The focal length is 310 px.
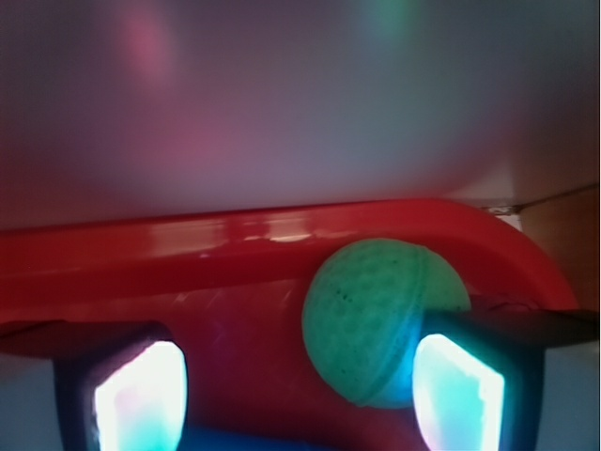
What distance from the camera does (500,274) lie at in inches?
3.93

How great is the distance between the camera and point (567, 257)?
0.10m

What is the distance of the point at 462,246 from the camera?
99 millimetres

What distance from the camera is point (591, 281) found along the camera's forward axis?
0.10m

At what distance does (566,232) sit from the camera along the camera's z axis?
0.345 feet

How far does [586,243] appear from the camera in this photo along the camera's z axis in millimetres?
98

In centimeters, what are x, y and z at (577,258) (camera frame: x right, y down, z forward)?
(10.5, 1.0, 10.1)

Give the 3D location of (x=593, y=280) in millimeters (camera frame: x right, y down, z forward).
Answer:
(107, 17, 96)

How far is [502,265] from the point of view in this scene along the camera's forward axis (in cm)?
9.9

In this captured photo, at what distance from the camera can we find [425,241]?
0.10m

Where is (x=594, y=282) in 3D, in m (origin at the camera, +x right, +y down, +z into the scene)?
(0.107, 0.018, 0.095)

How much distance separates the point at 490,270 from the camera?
10.0 centimetres
